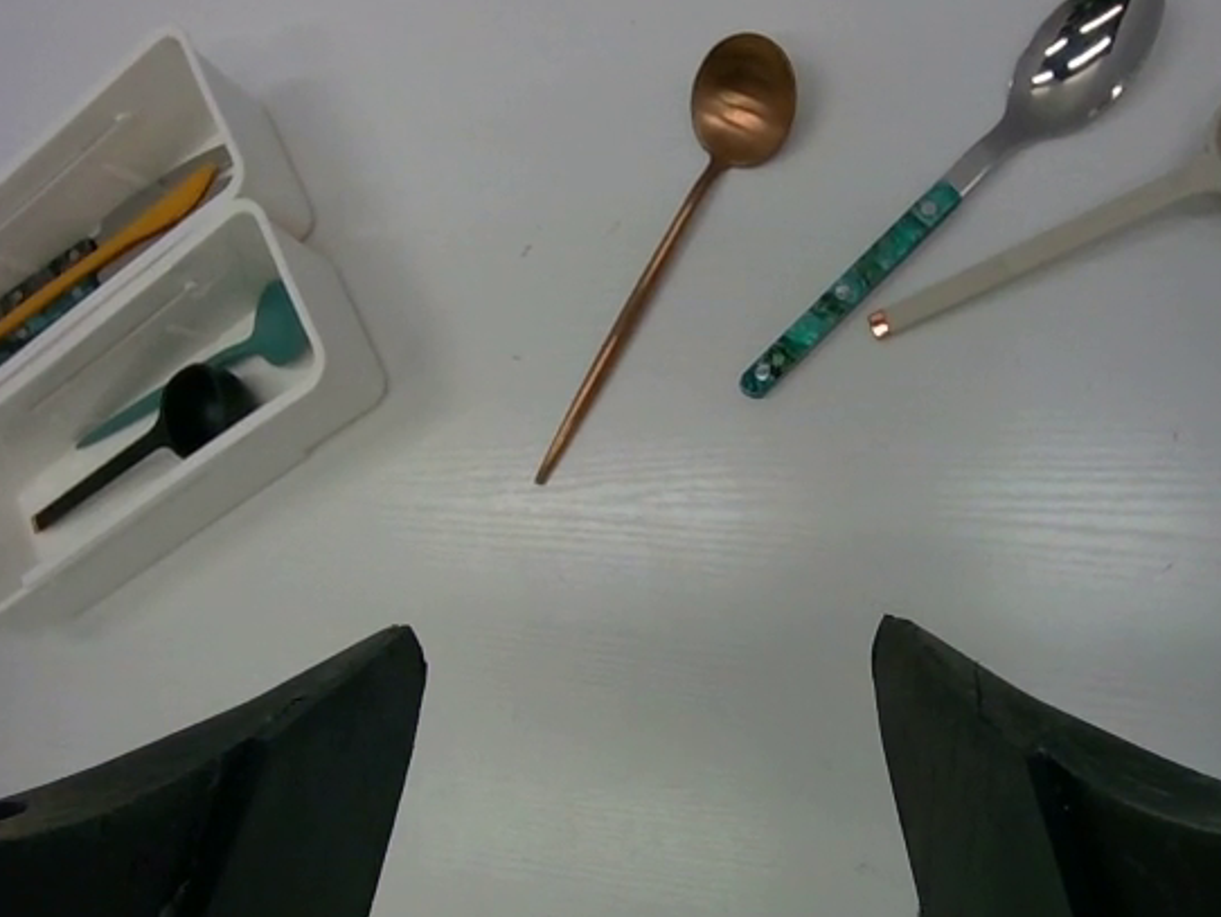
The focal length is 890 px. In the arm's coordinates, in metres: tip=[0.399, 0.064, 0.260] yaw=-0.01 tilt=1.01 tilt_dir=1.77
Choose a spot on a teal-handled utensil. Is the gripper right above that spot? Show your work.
Teal-handled utensil: at (1086, 52)
Where the gripper would land: (843, 622)
Error right in the picture ≈ 0.102 m
Error up in the picture ≈ 0.210 m
Picture right, in the arm's axes = (cos(yaw), sin(yaw)) = (cos(-0.01), sin(-0.01)) = (1.000, -0.010)
Picture up, in the arm's axes = (-sin(yaw), cos(yaw)) = (0.010, 1.000)
Move = error right × picture right + error up × picture up = 0.102 × (1.000, -0.010) + 0.210 × (0.010, 1.000) = (0.104, 0.209) m
Target = tip + move = (0.399, 0.064) + (0.104, 0.209) = (0.503, 0.273) m
Length of the move = √(0.104² + 0.209²) = 0.233 m
Lined up (within 0.02 m)? 0.233 ≥ 0.02, so no
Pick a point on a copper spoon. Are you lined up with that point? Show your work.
Copper spoon: at (746, 93)
Where the gripper would land: (843, 622)
Error right in the picture ≈ -0.028 m
Error up in the picture ≈ 0.220 m
Picture right, in the arm's axes = (cos(yaw), sin(yaw)) = (cos(-0.01), sin(-0.01)) = (1.000, -0.010)
Picture up, in the arm's axes = (-sin(yaw), cos(yaw)) = (0.010, 1.000)
Move = error right × picture right + error up × picture up = -0.028 × (1.000, -0.010) + 0.220 × (0.010, 1.000) = (-0.026, 0.220) m
Target = tip + move = (0.399, 0.064) + (-0.026, 0.220) = (0.373, 0.284) m
Length of the move = √((-0.026)² + 0.220²) = 0.222 m
Lined up (within 0.02 m)? 0.222 ≥ 0.02, so no
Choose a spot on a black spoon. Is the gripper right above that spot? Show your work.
Black spoon: at (206, 402)
Where the gripper would land: (843, 622)
Error right in the picture ≈ -0.306 m
Error up in the picture ≈ 0.112 m
Picture right, in the arm's axes = (cos(yaw), sin(yaw)) = (cos(-0.01), sin(-0.01)) = (1.000, -0.010)
Picture up, in the arm's axes = (-sin(yaw), cos(yaw)) = (0.010, 1.000)
Move = error right × picture right + error up × picture up = -0.306 × (1.000, -0.010) + 0.112 × (0.010, 1.000) = (-0.305, 0.115) m
Target = tip + move = (0.399, 0.064) + (-0.305, 0.115) = (0.094, 0.179) m
Length of the move = √((-0.305)² + 0.115²) = 0.326 m
Lined up (within 0.02 m)? 0.326 ≥ 0.02, so no
